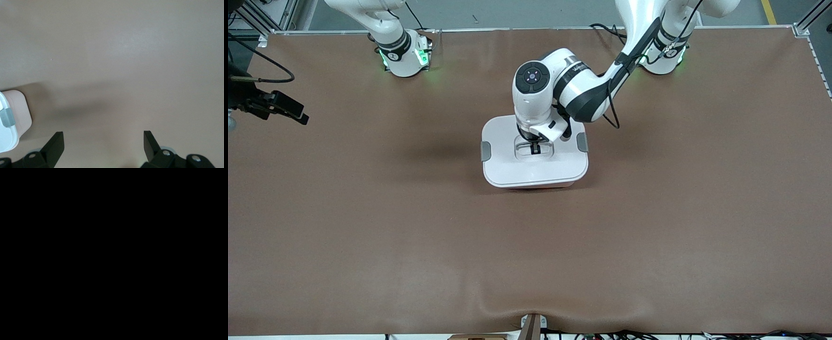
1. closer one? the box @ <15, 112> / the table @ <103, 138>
Looking at the box @ <15, 112> and the table @ <103, 138>, what sits nearer the lens is the box.
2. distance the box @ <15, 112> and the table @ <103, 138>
The Euclidean distance from the box @ <15, 112> to the table @ <103, 138> measures 390 millimetres.
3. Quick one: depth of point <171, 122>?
The estimated depth of point <171, 122> from the camera is 631 millimetres.
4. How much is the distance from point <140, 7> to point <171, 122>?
Straight-line distance, point <140, 7> to point <171, 122>: 523 millimetres.
